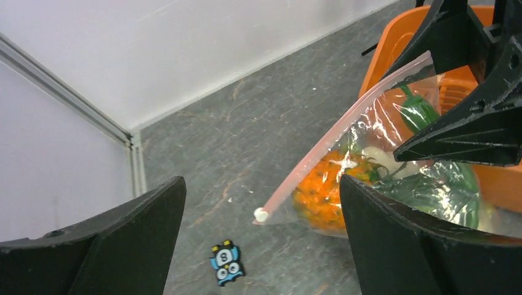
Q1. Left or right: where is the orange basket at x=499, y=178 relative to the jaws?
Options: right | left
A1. right

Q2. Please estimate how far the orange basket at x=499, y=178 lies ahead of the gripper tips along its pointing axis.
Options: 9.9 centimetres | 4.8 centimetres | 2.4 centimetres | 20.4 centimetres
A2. 9.9 centimetres

